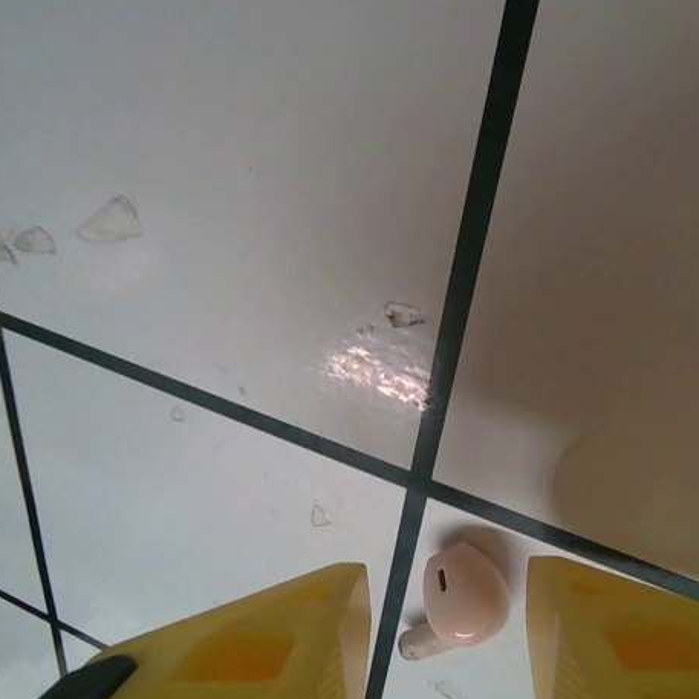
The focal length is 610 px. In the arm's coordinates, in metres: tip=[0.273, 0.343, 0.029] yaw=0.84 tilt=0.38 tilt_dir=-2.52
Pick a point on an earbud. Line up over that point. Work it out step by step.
Earbud: pixel (465, 591)
Where the gripper would land: (474, 536)
Error right in the picture ≈ 0.000 m
Error up in the picture ≈ -0.008 m
Picture right, in the arm's axes = (cos(yaw), sin(yaw)) = (cos(0.84), sin(0.84)) = (0.667, 0.745)
Picture up, in the arm's axes = (-sin(yaw), cos(yaw)) = (-0.745, 0.667)
Move = error right × picture right + error up × picture up = 0.000 × (0.667, 0.745) + (-0.008) × (-0.745, 0.667) = (0.006, -0.005) m
New position = tip + move = (0.273, 0.343) + (0.006, -0.005) = (0.279, 0.338) m
Length of the move = √(0.006² + (-0.005)²) = 0.008 m
Lined up already (within 0.02 m)? 0.008 < 0.02, so yes
